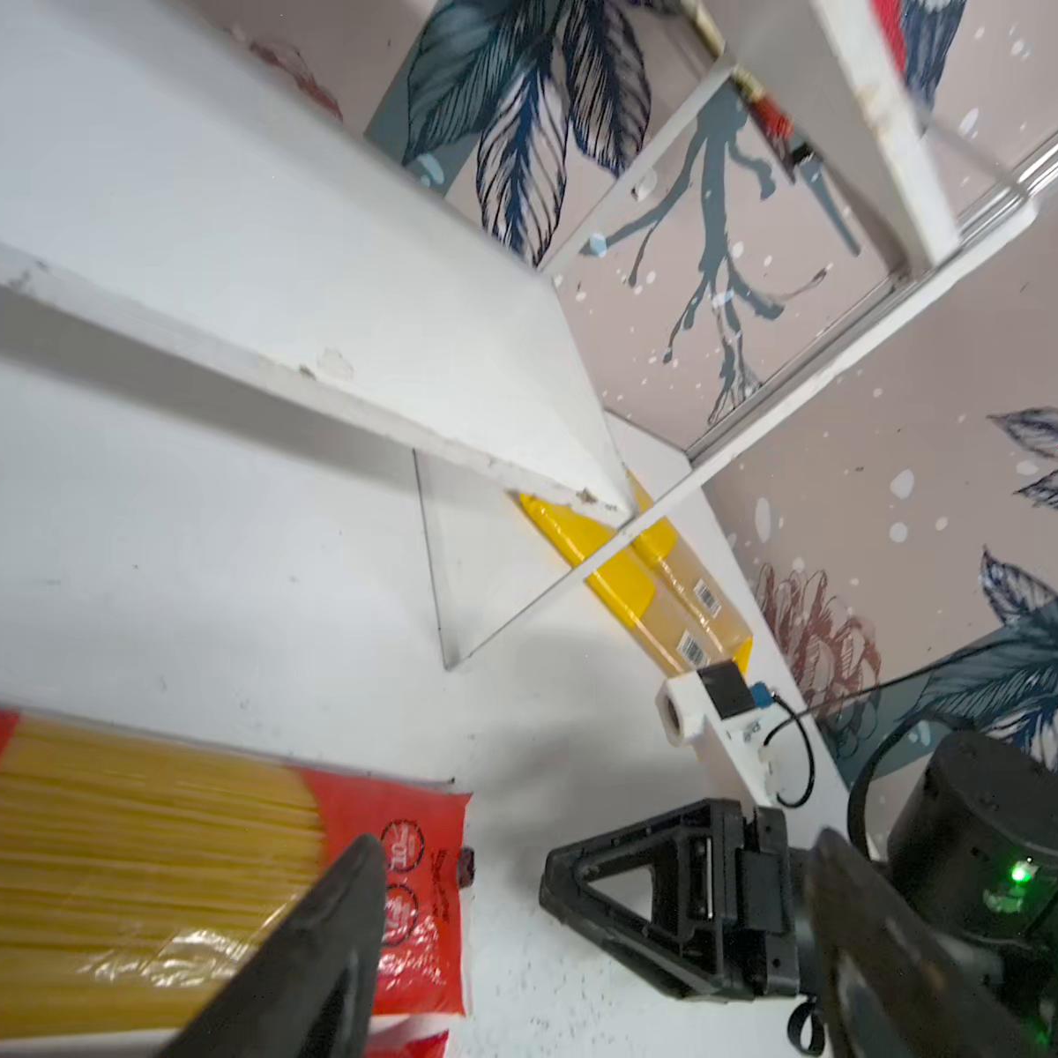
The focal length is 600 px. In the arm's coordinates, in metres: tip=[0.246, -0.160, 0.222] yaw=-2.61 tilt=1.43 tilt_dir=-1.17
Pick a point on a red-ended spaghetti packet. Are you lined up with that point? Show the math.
Red-ended spaghetti packet: pixel (11, 875)
Going straight down, the gripper lands: below the picture
Offset right in the picture ≈ -0.063 m
Offset up in the picture ≈ 0.037 m
Picture right, in the arm's axes = (cos(yaw), sin(yaw)) = (cos(-2.61), sin(-2.61)) = (-0.862, -0.507)
Picture up, in the arm's axes = (-sin(yaw), cos(yaw)) = (0.507, -0.862)
Move = offset right × picture right + offset up × picture up = -0.063 × (-0.862, -0.507) + 0.037 × (0.507, -0.862) = (0.073, 0.000) m
New position = tip + move = (0.246, -0.160) + (0.073, 0.000) = (0.319, -0.160) m
Length of the move = √(0.073² + 0.000²) = 0.073 m
Lined up (within 0.02 m)? 0.073 ≥ 0.02, so no
